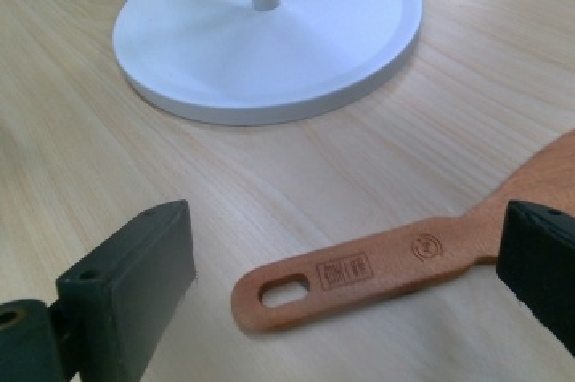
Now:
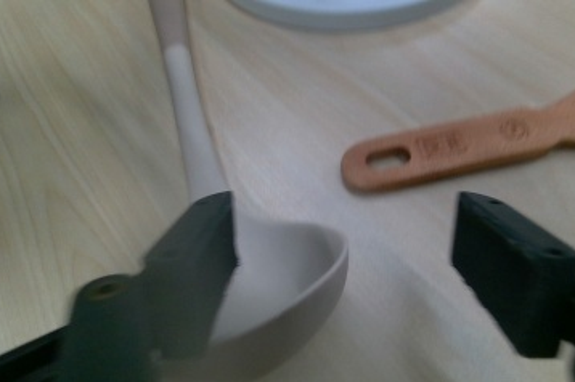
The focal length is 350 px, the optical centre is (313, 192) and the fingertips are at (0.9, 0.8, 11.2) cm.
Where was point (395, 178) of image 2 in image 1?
[291, 317]
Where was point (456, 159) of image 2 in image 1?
[361, 288]
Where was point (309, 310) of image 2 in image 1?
out of view
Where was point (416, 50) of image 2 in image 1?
[328, 144]
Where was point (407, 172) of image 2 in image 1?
[304, 308]
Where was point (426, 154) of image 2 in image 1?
[327, 284]
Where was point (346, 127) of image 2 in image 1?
[245, 244]
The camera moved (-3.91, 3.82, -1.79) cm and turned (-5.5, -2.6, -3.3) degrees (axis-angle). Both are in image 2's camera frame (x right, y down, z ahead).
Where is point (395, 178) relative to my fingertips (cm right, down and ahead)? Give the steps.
Same point in image 1: (291, 317)
Lens distortion: small
With the camera's turn undone = (291, 317) rotated by (5.5, 2.6, 3.3) degrees = (301, 279)
Disparity in y = 279 - 178 = 101 px
Pixels from centre = 279 - 192 = 87 px
Depth = (focal length * move down - pixels from centre * move ahead) / disparity = (350 * 3.82 - 87 * (-1.79)) / 101 = (1337 - (-155.73)) / 101 = 1492.73 / 101 = 14.8 cm
Right of the camera = (x - centre x) * depth / focal length = (395 - 313) * 14.8 / 350 = 3.5 cm
Down from the camera = (y - centre y) * depth / focal length = (178 - 192) * 14.8 / 350 = -0.6 cm
Offset = (right, down, depth) - fingertips = (3.5, -0.6, 14.8) - (0.9, 0.8, 11.2) = (2.6, -1.4, 3.6) cm
Would closing now pinch that exact spot? no
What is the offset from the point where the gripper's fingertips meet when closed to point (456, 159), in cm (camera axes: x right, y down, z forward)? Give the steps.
Same point in image 1: (361, 288)
Lens distortion: small
With the camera's turn undone = (361, 288) rotated by (5.5, 2.6, 3.3) degrees = (371, 256)
Disparity in y = 256 - 159 = 97 px
Pixels from centre = 256 - 192 = 64 px
Depth = (focal length * move down - pixels from centre * move ahead) / disparity = (350 * 3.82 - 64 * (-1.79)) / 97 = (1337 - (-114.56)) / 97 = 1451.56 / 97 = 15.0 cm
Right of the camera = (x - centre x) * depth / focal length = (456 - 313) * 15.0 / 350 = 6.1 cm
Down from the camera = (y - centre y) * depth / focal length = (159 - 192) * 15.0 / 350 = -1.4 cm
Offset = (right, down, depth) - fingertips = (6.1, -1.4, 15.0) - (0.9, 0.8, 11.2) = (5.2, -2.2, 3.8) cm
Would closing now pinch that exact spot? no
